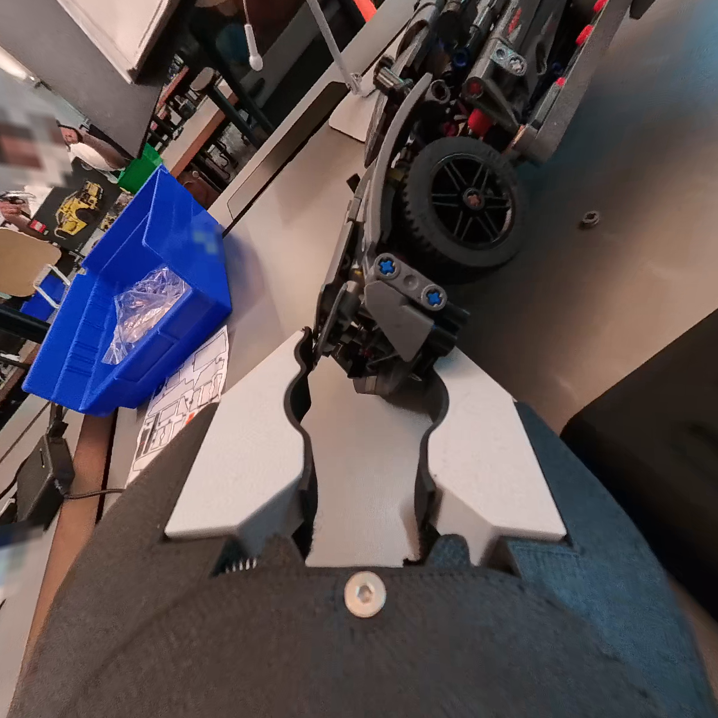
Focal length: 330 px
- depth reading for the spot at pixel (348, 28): 44.1 inches
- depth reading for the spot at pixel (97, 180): 61.6 inches
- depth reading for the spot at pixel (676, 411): 4.0 inches
